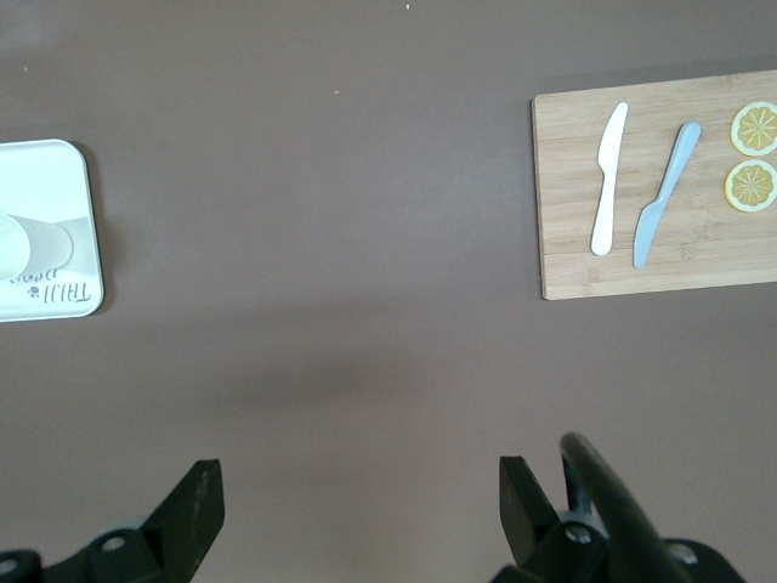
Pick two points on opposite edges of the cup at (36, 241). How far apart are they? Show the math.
True span ≈ 6.1 cm
Opposite edges: (36, 220), (36, 272)
Span in the image = 272 − 220 = 52 px
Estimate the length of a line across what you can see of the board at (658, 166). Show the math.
True span ≈ 23.9 cm
Opposite edges: (652, 83), (668, 289)
Span in the image = √((668 − 652)² + (289 − 83)²) = 207 px
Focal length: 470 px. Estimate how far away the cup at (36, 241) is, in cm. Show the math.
Distance from the camera = focal length × true span ÷ span in the image = 470 × 6.1 ÷ 52 = 55.1 cm
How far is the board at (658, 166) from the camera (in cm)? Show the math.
Distance from the camera = focal length × true span ÷ span in the image = 470 × 23.9 ÷ 207 = 54.3 cm
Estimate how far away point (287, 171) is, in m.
0.573
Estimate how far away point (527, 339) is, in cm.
58.5
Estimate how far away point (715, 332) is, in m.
0.572
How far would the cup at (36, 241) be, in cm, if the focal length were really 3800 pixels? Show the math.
Distance from the camera = focal length × true span ÷ span in the image = 3800 × 6.1 ÷ 52 = 445.8 cm
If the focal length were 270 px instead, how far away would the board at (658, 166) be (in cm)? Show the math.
Distance from the camera = focal length × true span ÷ span in the image = 270 × 23.9 ÷ 207 = 31.2 cm
